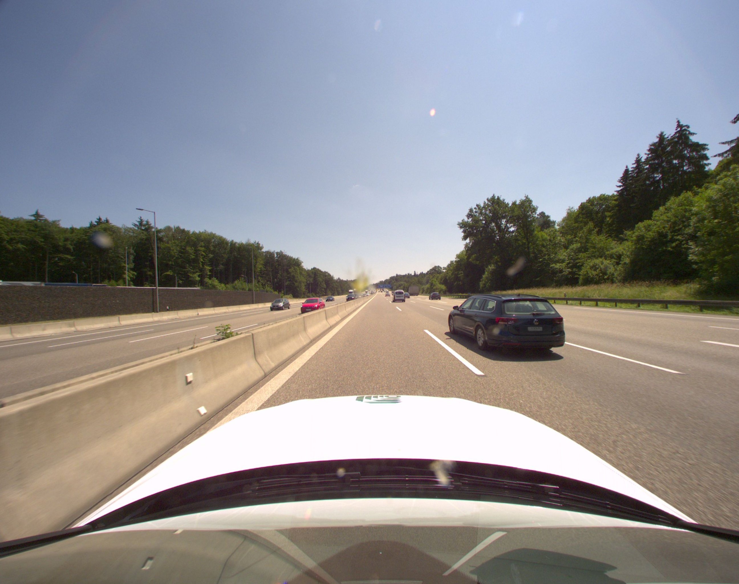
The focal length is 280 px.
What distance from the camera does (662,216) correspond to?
32.6 m

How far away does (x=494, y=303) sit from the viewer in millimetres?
6817

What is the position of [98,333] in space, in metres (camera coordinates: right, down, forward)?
(-19.08, 2.92, 19.12)

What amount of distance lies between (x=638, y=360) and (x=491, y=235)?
201ft

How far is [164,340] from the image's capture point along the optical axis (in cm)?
1280

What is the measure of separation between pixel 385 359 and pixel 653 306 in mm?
24496

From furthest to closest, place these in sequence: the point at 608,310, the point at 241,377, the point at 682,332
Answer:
the point at 608,310 > the point at 682,332 > the point at 241,377

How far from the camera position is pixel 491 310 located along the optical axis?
7.00 metres

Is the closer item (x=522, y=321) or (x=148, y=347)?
(x=522, y=321)

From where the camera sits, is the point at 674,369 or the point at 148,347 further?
the point at 148,347

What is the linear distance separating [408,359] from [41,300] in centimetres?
3149

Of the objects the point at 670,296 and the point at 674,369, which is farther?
the point at 670,296

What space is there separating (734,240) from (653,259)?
52.7 ft

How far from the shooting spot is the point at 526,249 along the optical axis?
56.8 m

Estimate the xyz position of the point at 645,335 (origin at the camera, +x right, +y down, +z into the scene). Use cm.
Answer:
(865, 142, 883)

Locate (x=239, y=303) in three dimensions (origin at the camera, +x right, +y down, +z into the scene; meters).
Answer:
(-25.95, 2.54, 53.10)

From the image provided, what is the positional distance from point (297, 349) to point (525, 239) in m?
69.4

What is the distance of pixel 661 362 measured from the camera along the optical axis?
5.62 m

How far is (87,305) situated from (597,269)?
203 feet

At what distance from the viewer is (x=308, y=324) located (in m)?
9.10

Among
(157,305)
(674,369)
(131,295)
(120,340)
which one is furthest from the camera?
(157,305)

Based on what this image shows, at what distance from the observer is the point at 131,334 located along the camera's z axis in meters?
16.7

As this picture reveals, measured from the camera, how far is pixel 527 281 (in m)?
59.9
